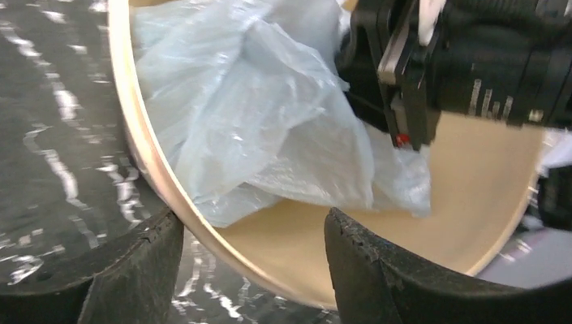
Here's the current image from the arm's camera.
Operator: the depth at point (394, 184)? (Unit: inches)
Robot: 8.6in.
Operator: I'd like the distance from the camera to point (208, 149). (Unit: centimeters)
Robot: 15.8cm or so.
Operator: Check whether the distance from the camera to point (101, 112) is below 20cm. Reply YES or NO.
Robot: NO.
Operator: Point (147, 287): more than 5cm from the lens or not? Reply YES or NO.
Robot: YES.
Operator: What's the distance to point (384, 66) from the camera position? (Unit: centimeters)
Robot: The depth is 14.5cm.
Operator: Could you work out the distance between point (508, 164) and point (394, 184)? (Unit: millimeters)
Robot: They're about 70mm apart.
